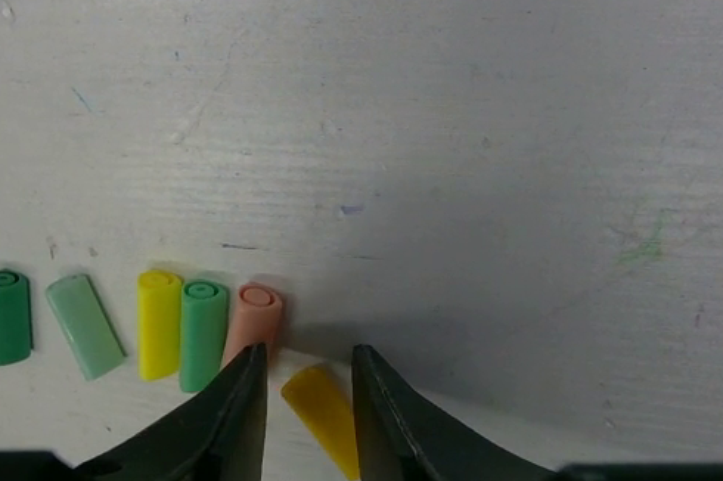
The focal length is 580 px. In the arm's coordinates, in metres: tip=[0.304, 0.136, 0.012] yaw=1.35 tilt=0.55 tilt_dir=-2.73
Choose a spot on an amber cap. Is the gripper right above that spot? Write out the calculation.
Amber cap: at (323, 418)
Where the gripper would land: (313, 321)
Gap right in the image: about 0.006 m
Gap up in the image: about -0.024 m
Image right, in the arm's axes = (cos(yaw), sin(yaw)) = (cos(1.35), sin(1.35)) = (0.219, 0.976)
Image up, in the arm's axes = (-sin(yaw), cos(yaw)) = (-0.976, 0.219)
Move = gap right * image right + gap up * image up = 0.006 * (0.219, 0.976) + (-0.024) * (-0.976, 0.219) = (0.025, 0.001) m
New position = tip + move = (0.304, 0.136) + (0.025, 0.001) = (0.329, 0.137) m
Length of the move = sqrt(0.025^2 + 0.001^2) = 0.025 m
Lined up (within 0.02 m)? 0.025 >= 0.02, so no
